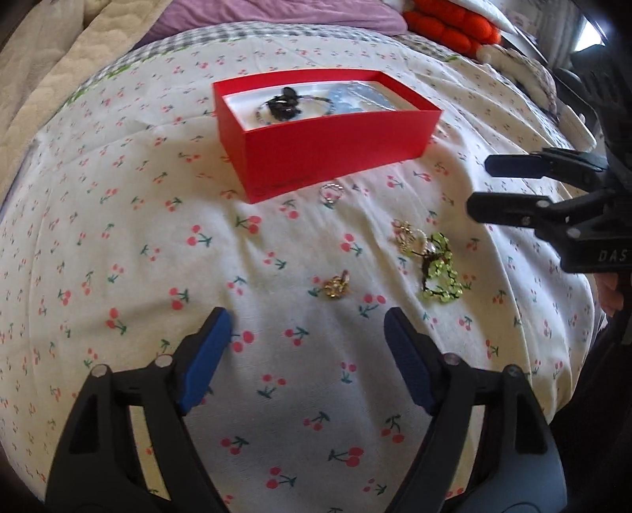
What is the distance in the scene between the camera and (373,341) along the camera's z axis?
122 millimetres

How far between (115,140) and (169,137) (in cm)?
7.7

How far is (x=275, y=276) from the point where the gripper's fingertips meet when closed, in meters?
0.03

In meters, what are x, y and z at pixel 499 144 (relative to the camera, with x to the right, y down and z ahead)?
(0.295, -0.159, 0.255)

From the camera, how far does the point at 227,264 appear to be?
0.13 meters

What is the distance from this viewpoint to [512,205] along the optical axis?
3.54 inches

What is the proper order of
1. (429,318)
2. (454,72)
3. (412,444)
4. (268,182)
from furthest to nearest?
(454,72) → (268,182) → (429,318) → (412,444)

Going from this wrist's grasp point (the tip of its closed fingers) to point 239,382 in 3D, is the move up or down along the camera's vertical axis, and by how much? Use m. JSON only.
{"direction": "down", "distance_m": 0.029}

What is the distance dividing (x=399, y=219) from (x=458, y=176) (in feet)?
0.28

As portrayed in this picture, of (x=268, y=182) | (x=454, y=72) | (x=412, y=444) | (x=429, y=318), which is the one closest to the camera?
(x=412, y=444)

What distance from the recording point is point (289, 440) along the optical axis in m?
0.09

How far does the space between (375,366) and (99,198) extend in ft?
0.77

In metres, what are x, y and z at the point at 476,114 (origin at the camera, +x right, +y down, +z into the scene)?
(0.301, -0.237, 0.299)

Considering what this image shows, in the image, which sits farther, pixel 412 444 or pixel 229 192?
pixel 229 192

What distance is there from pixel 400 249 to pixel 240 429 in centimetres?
14.3

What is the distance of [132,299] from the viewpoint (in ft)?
0.37

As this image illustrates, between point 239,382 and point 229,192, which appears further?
point 229,192

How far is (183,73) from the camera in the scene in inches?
9.64

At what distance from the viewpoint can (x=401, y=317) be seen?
10.0 cm

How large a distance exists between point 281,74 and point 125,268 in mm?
192

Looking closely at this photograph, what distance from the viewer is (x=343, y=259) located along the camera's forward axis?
147mm

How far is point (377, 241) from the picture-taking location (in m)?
0.16

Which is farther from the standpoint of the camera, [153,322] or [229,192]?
[229,192]

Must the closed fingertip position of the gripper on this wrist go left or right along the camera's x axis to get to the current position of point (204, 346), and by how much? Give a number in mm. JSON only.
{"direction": "left", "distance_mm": 38}

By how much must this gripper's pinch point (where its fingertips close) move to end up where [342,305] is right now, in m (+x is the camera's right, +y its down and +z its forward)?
(0.021, -0.003, 0.002)

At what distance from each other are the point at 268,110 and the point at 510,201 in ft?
0.56

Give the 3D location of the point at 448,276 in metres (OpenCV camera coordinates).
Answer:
(0.100, 0.019, 0.148)
